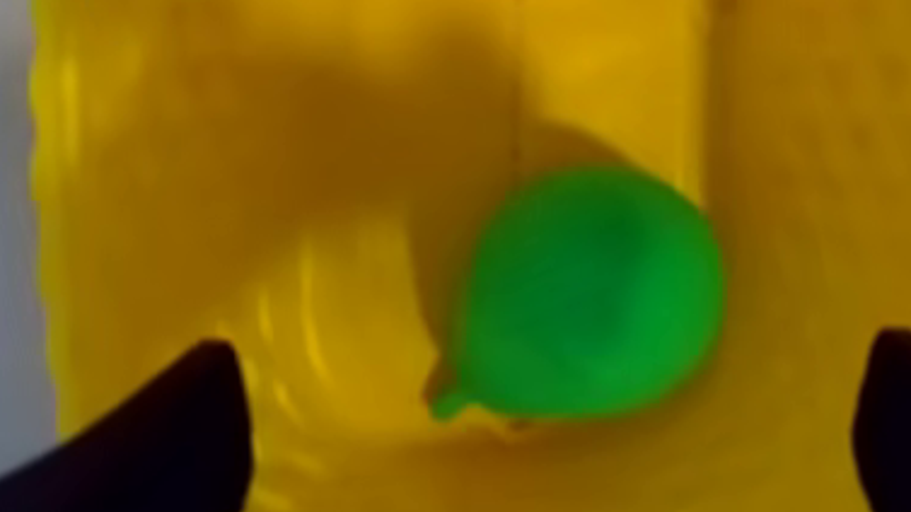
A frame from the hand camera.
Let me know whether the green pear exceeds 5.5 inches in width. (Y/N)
N
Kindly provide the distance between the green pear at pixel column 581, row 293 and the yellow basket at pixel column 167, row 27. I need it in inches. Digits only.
5.3
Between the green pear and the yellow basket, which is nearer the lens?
yellow basket
